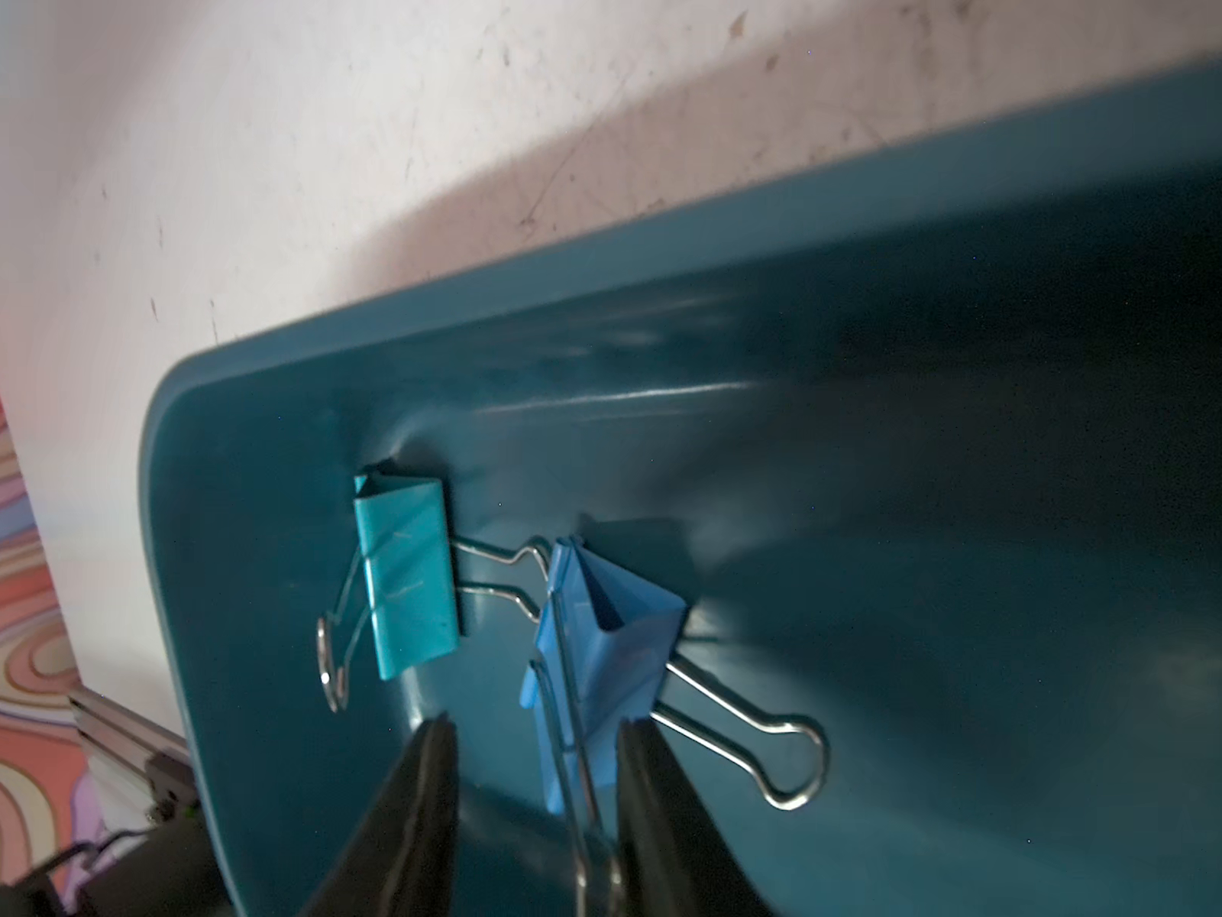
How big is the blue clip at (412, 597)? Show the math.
True size ≈ 5.5 cm
Endpoints: (395, 477), (422, 663)
Size in the image = √((422 - 395)² + (663 - 477)²) = 188 px
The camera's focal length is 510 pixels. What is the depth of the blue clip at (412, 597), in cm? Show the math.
Depth = focal length · true size / size in the image = 510 · 5.5 / 188 = 14.9 cm
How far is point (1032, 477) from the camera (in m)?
0.085
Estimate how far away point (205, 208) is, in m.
0.201
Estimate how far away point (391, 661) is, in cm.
15.5
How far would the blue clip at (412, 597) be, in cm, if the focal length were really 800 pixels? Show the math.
Depth = focal length · true size / size in the image = 800 · 5.5 / 188 = 23.4 cm
